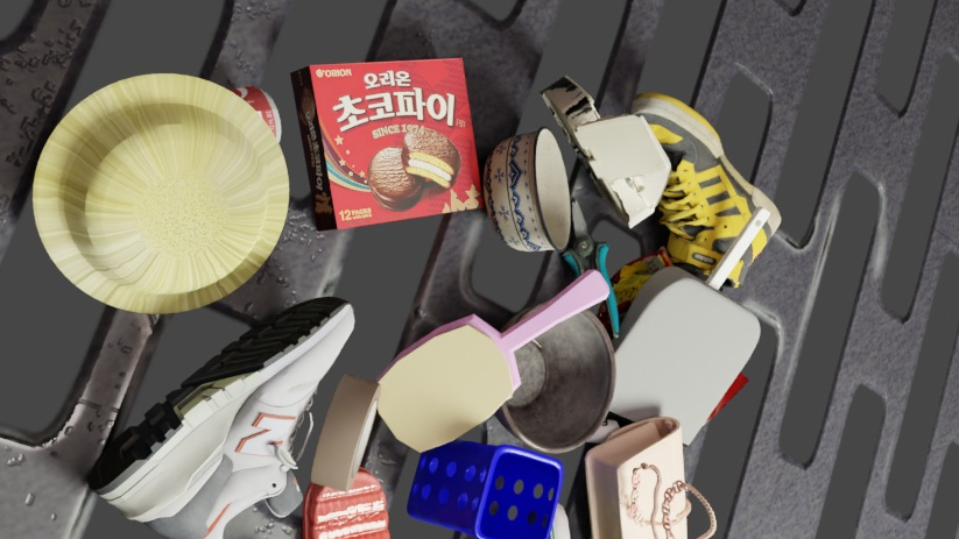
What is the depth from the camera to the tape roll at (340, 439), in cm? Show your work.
Opposite edges: (362, 377), (327, 488)
Actual span parallel to the image plane ~ 9.5 cm
Apparent span = sqrt((362 - 327)**2 + (488 - 377)**2) = 116 px
Focal length ~ 1070 px
Distance from the camera = focal length * actual span / apparent span = 1070 * 9.5 / 116 = 87.6 cm
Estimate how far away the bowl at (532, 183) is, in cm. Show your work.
Opposite edges: (528, 132), (528, 252)
Actual span parallel to the image plane ~ 11.1 cm
Apparent span = 252 - 132 = 120 px
Distance from the camera = focal length * actual span / apparent span = 1070 * 11.1 / 120 = 99.0 cm
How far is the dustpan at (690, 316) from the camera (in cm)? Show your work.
Opposite edges: (756, 210), (688, 443)
Actual span parallel to the image plane ~ 25.2 cm
Apparent span = sqrt((756 - 688)**2 + (443 - 210)**2) = 243 px
Distance from the camera = focal length * actual span / apparent span = 1070 * 25.2 / 243 = 111.0 cm
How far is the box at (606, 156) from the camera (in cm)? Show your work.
Opposite edges: (564, 76), (650, 215)
Actual span parallel to the image plane ~ 15.4 cm
Apparent span = sqrt((650 - 564)**2 + (215 - 76)**2) = 163 px
Distance from the camera = focal length * actual span / apparent span = 1070 * 15.4 / 163 = 101.1 cm
